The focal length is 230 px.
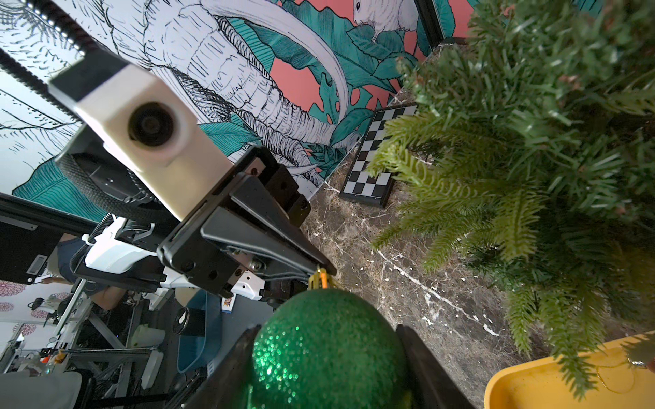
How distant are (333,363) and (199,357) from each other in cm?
87.3

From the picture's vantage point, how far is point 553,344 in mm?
145

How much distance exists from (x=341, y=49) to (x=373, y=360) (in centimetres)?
72.5

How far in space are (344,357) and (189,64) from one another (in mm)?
641

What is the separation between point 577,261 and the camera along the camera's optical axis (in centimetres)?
15.4

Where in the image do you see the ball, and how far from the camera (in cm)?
[326,350], 6.5 cm

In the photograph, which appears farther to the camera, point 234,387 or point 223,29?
point 223,29

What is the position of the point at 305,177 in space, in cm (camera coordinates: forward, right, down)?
(80.7, -6.4, -10.6)

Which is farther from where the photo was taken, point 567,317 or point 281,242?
point 567,317

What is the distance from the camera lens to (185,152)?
119 mm

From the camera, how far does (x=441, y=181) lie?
0.130 meters

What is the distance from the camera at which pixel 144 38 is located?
461 mm

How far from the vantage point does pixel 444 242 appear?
23.6 centimetres

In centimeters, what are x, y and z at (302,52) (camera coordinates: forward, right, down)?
(59.4, -5.5, -38.0)

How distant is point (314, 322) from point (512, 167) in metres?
0.163

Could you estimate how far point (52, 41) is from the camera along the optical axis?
415 millimetres

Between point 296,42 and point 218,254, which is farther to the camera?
point 296,42

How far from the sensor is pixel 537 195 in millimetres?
138
